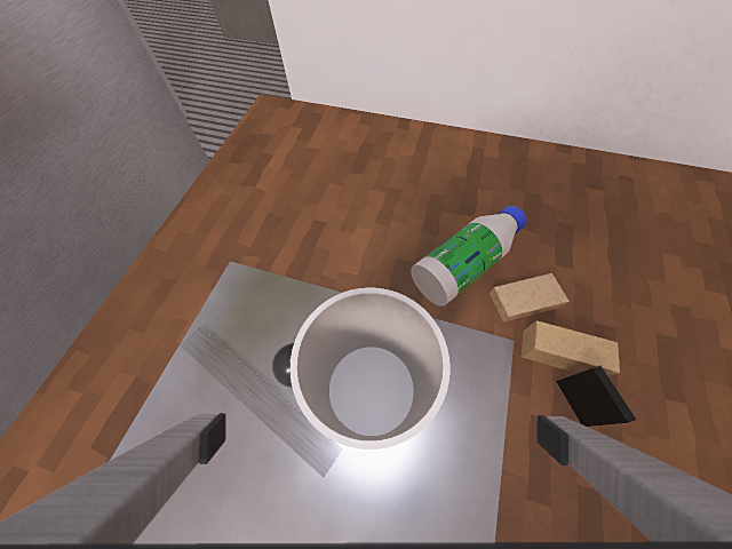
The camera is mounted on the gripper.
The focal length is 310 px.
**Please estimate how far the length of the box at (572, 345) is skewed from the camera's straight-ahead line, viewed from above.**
About 70°

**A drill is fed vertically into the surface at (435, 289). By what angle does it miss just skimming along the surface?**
About 0°

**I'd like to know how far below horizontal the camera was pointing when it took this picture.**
About 61°

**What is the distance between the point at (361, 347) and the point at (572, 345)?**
About 0.19 m

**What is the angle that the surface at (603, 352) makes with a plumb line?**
About 90°

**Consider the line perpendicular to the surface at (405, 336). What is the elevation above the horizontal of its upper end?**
About 3°

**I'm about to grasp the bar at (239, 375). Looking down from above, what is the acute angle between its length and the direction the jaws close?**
About 36°

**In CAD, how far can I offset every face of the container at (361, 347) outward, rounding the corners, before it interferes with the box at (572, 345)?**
About 0.10 m

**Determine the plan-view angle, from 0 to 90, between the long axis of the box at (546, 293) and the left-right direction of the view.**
About 14°

